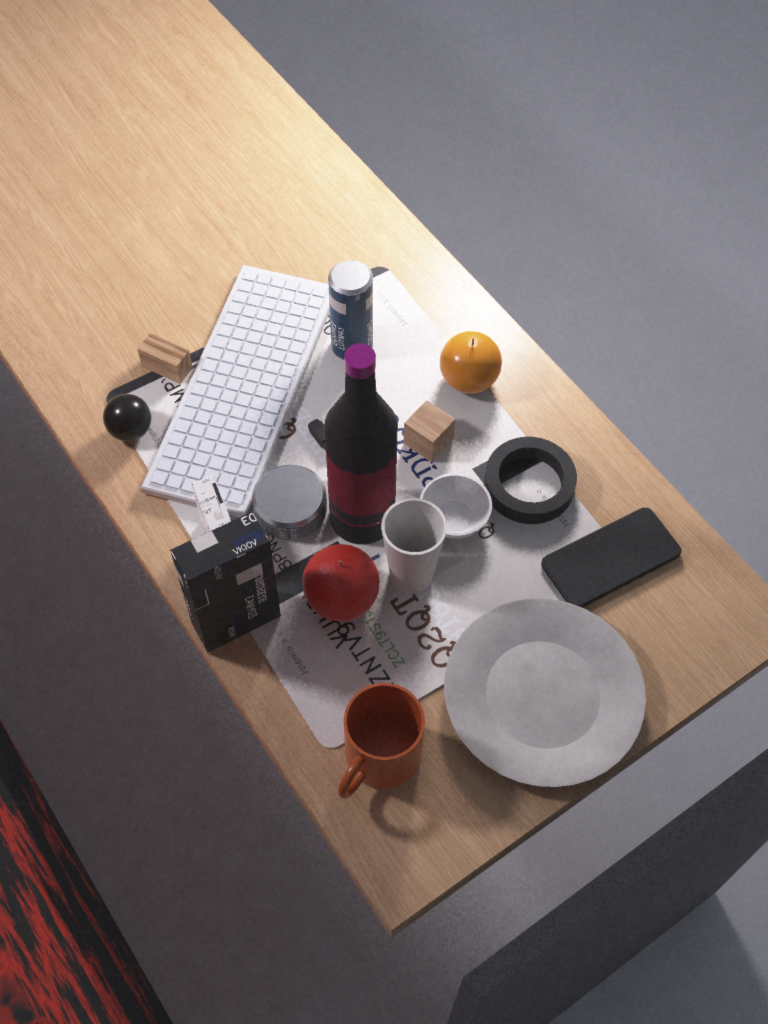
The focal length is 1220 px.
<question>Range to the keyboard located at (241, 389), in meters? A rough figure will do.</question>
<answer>1.5</answer>
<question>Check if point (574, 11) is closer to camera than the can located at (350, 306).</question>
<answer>nope</answer>
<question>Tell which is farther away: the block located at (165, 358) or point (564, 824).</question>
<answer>point (564, 824)</answer>
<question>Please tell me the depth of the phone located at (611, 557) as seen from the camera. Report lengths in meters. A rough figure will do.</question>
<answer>1.4</answer>
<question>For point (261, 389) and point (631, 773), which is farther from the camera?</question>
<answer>point (631, 773)</answer>
